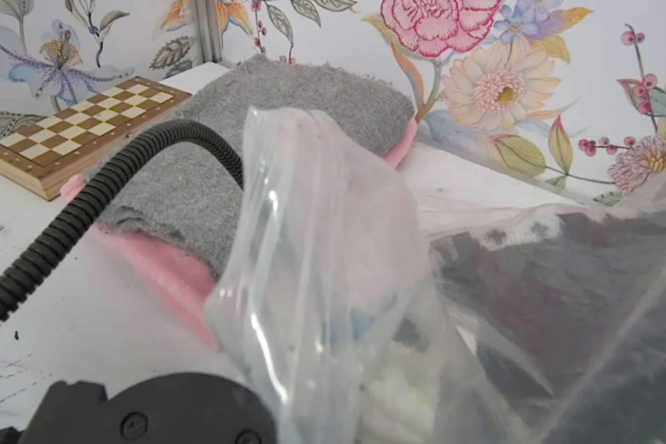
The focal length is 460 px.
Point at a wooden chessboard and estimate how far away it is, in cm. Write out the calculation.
Location: (57, 146)
Edge pixels: (10, 178), (166, 85)
Size in pixels = √((166 − 10)² + (178 − 85)²) = 182 px
True size ≈ 23.9 cm
Distance from the camera = focal length × true size ÷ size in pixels = 460 × 23.9 ÷ 182 = 60.4 cm
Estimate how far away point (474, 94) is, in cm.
59.3
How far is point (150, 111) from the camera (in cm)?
63.2
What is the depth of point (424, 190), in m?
0.53
